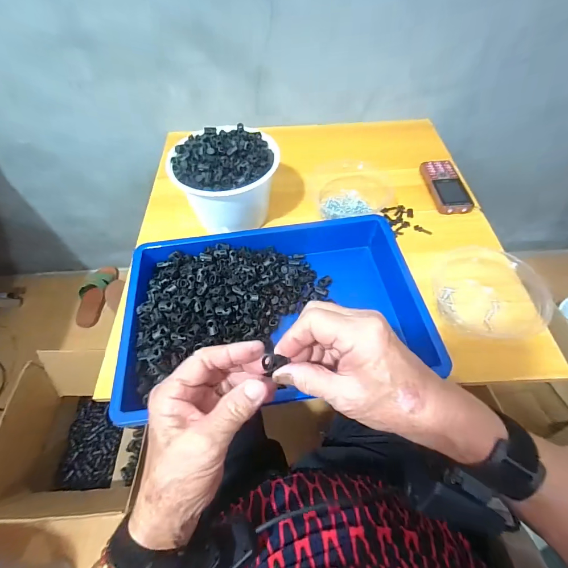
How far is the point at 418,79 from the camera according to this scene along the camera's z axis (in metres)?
0.684

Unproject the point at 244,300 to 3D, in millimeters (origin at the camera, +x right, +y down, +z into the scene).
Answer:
(-53, 22, 424)

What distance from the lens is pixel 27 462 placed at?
66.9 cm

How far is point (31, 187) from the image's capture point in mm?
857

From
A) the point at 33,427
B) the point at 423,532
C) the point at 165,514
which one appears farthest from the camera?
the point at 33,427

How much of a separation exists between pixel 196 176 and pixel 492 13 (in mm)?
639

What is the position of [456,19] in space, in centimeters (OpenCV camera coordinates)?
(32.7, -50.1, 61.0)

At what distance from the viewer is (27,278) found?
43.82 inches

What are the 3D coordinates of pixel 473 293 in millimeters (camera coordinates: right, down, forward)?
(262, 13, 446)

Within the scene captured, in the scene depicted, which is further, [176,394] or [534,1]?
[534,1]

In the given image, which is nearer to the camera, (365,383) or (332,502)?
(365,383)

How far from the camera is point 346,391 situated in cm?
23.0

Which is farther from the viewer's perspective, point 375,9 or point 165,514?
point 375,9

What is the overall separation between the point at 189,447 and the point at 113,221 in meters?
0.952

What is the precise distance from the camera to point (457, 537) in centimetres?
32.6

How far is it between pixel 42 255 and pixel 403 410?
129.9 cm

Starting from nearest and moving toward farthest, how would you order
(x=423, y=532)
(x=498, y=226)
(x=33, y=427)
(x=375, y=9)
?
(x=423, y=532)
(x=375, y=9)
(x=33, y=427)
(x=498, y=226)

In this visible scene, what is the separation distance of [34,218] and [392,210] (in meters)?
1.070

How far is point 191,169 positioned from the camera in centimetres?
46.5

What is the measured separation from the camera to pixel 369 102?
28.29 inches

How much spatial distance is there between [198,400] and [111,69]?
0.682m

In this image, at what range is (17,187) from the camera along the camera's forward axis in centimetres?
84.6

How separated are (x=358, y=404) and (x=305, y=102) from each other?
0.686 m
